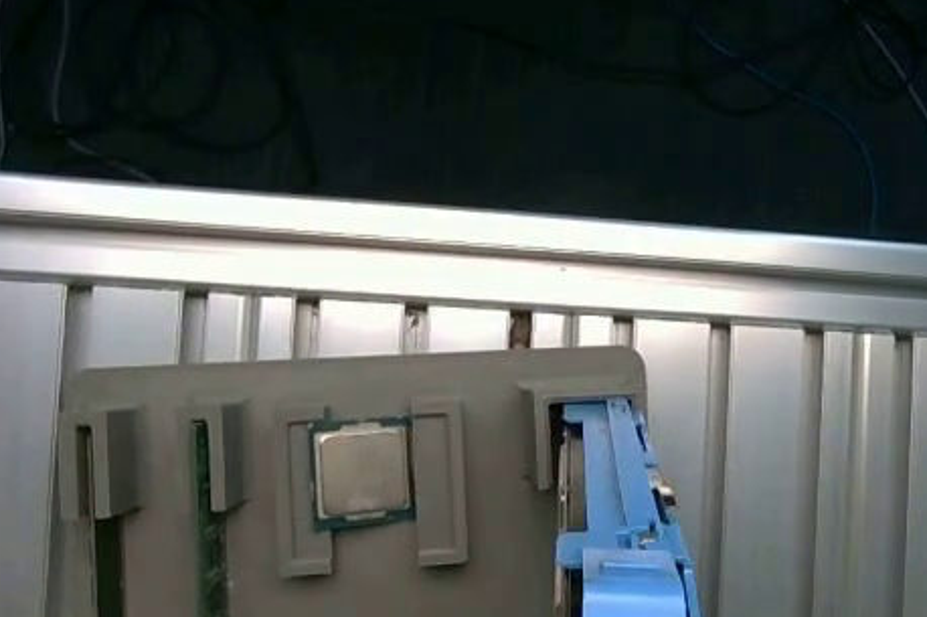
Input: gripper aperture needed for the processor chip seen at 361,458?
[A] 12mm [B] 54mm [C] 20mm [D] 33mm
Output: [D] 33mm
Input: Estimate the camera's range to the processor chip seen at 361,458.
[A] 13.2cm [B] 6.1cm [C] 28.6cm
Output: [C] 28.6cm
